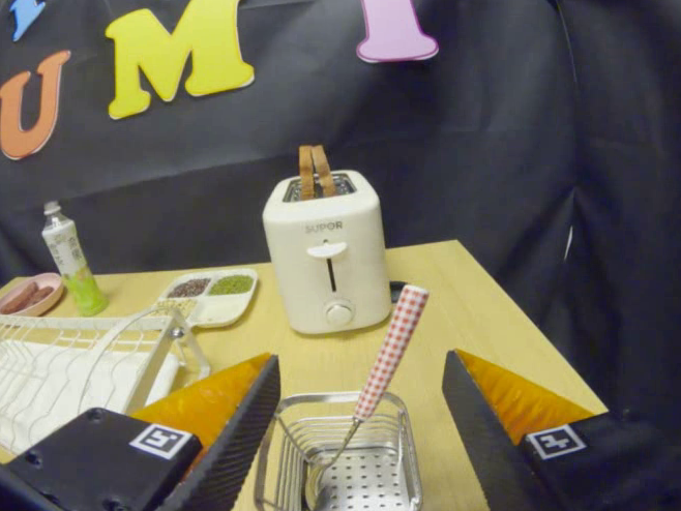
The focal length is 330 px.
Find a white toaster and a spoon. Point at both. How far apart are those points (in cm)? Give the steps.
White toaster: pixel (323, 231), depth ~ 31.1 cm
Spoon: pixel (411, 303), depth ~ 13.0 cm
Difference across the image ~ 6.7 cm
Depth difference = 31.1 - 13.0 = 18.1 cm
Straight-line distance = sqrt(difference across the image**2 + depth difference**2) = sqrt(6.7**2 + 18.1**2) = 19.3 cm
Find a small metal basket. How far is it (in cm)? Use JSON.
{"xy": [314, 412], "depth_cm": 24.8}
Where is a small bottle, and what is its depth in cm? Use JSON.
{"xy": [89, 288], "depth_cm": 39.4}
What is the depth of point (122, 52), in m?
0.48
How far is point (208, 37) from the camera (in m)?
0.51
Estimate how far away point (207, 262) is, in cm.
65.9
